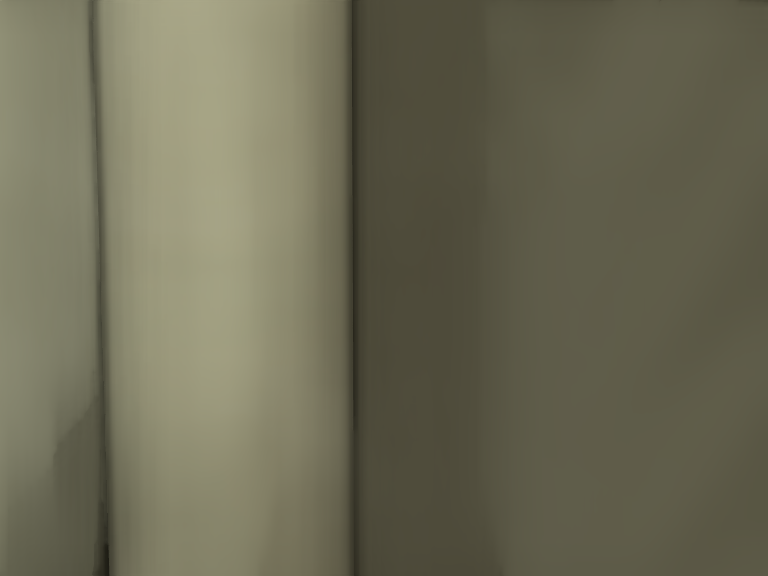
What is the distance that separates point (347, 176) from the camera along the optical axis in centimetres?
44.6

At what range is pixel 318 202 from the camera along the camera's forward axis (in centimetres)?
44.2

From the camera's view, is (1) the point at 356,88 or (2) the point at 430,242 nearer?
(2) the point at 430,242

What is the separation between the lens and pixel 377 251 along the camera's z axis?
387 millimetres

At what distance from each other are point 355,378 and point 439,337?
17.4cm

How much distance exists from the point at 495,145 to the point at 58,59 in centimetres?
21.6

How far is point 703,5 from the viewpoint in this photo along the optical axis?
13.4 cm

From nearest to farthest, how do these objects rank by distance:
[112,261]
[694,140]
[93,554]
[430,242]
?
[694,140]
[430,242]
[93,554]
[112,261]

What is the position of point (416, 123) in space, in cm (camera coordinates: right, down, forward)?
(1.6, -8.3, 31.3)

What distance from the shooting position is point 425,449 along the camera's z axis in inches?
12.16

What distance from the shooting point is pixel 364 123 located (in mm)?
412

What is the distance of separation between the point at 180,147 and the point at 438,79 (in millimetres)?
208

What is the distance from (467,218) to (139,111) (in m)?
0.261

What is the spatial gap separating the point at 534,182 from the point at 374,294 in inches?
8.04

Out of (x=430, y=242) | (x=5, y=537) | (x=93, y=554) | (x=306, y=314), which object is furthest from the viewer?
(x=306, y=314)

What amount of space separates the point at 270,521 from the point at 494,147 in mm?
333

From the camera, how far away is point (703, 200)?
0.442 ft

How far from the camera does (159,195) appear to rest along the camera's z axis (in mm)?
411

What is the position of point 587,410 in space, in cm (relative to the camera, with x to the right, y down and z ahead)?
(5.8, 3.5, 17.7)

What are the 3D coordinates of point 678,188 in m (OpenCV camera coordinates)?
(0.068, -0.023, 0.142)

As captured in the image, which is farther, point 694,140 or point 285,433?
point 285,433

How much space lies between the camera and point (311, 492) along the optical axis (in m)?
0.453

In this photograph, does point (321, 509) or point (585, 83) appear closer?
point (585, 83)
